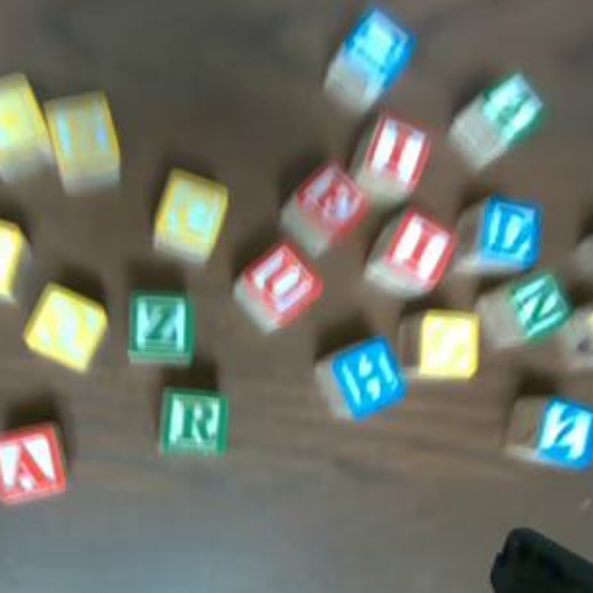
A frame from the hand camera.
Jaw opening for the yellow cube at (64, 331) (mm)? Reply in plain English.
Just about 34 millimeters.

What depth does the camera see the yellow cube at (64, 331) at (mm)? Reply in plain English.
The yellow cube at (64, 331) sits about 291 millimeters away.

